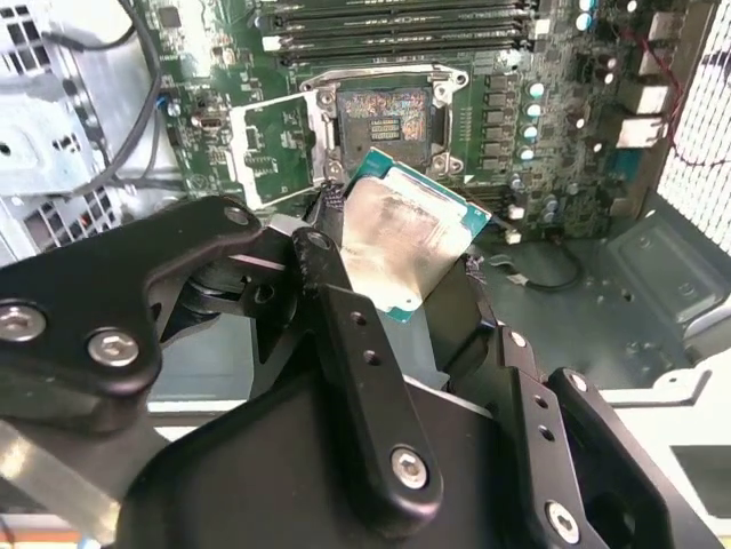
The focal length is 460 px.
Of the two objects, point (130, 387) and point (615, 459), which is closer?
point (130, 387)

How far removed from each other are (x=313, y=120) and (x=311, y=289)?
21.6cm

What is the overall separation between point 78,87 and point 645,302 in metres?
0.373

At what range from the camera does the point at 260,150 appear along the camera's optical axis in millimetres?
303

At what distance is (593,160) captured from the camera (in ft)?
0.990

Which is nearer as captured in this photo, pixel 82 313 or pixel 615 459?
pixel 82 313

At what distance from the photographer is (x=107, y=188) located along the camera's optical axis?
33.3 centimetres

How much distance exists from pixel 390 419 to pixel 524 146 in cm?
27.0

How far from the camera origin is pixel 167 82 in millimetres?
279

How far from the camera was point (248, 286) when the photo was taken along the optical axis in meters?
0.104

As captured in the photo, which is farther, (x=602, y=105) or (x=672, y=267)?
(x=602, y=105)

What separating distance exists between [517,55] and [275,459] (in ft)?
0.904

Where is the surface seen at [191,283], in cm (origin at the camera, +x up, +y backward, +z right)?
(-0.2, -9.9, -3.8)

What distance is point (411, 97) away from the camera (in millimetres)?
278

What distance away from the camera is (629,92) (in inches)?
10.27

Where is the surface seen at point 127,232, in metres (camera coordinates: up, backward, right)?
(0.007, -0.081, -0.042)

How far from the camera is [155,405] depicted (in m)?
0.227

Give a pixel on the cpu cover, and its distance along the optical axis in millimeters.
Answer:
[271,149], 303 millimeters
